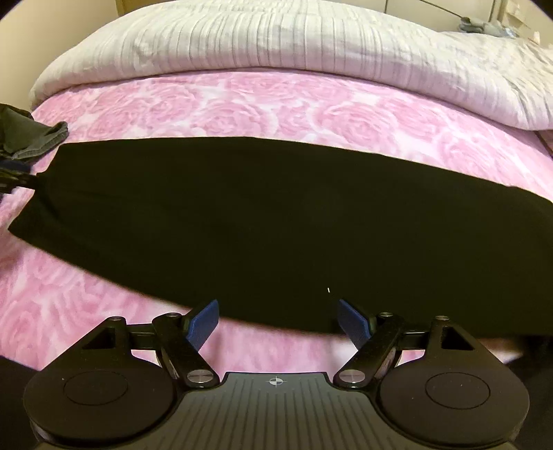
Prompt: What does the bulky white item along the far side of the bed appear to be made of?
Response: It appears to be made of soft fabric.

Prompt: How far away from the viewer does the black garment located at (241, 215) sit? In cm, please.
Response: 23.8

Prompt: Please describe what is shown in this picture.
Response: A large dark piece of cloth lies spread across a pink patterned bed, with a pale quilt behind it and a mechanical gripper in the foreground.

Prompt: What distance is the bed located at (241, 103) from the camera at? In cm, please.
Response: 36.7

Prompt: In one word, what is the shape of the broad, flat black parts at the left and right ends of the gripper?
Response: Round

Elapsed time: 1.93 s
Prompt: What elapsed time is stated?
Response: 1.93 s

